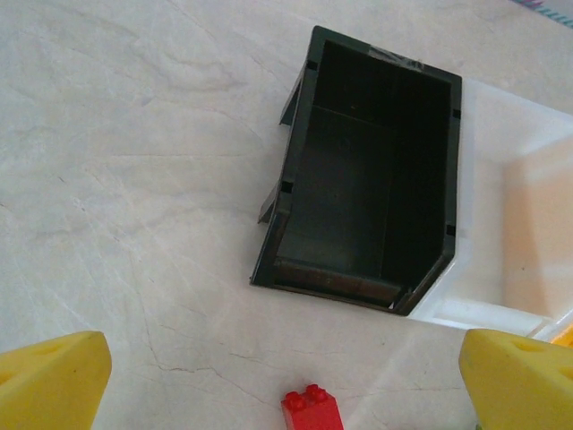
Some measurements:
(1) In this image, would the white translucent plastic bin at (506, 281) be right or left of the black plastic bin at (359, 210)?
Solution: Right
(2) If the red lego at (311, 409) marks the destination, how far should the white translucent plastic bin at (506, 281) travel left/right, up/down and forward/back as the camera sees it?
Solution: Left 18.6 cm, down 6.7 cm, back 8.9 cm
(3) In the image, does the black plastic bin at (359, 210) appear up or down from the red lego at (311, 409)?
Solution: Up
